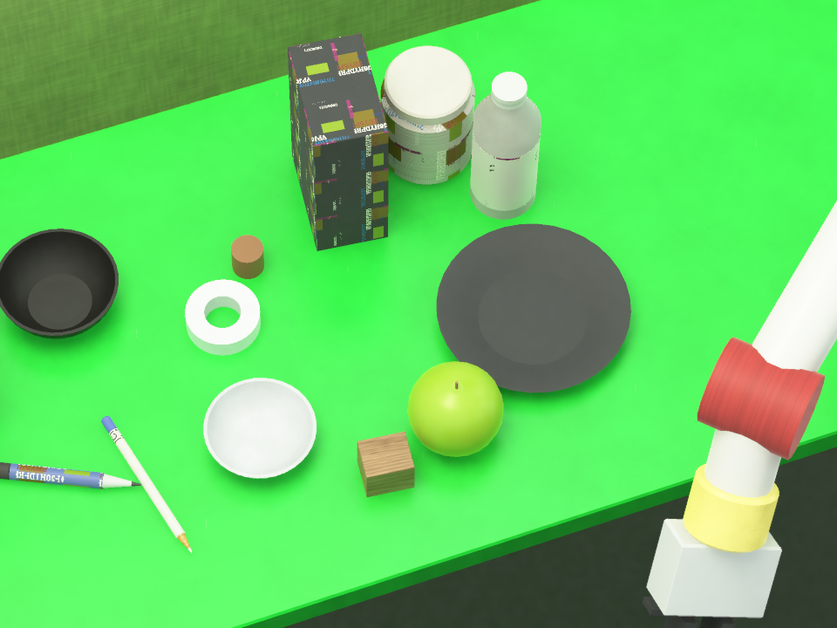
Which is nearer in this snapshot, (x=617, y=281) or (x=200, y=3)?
(x=617, y=281)

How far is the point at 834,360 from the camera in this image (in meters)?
2.859

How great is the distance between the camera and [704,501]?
2460mm

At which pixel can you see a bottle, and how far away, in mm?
(505, 149), 2826 mm

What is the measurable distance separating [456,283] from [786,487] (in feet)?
2.917

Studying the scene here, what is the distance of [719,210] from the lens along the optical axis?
2933 millimetres

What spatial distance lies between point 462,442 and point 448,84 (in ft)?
1.064

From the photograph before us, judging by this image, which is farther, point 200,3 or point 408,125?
point 200,3

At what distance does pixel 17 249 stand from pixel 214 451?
0.852ft

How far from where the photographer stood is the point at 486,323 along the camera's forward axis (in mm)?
2869

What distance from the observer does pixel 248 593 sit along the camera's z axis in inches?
107.99

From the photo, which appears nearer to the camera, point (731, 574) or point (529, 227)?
point (731, 574)

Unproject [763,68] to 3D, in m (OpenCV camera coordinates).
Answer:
(0.314, -0.224, 3.009)

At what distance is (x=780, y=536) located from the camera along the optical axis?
11.880 feet

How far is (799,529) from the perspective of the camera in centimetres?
362.5

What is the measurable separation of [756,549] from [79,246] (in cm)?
71.5

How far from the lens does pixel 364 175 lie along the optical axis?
281.7cm

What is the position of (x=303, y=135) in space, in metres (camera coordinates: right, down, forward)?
(-0.098, -0.152, 2.820)
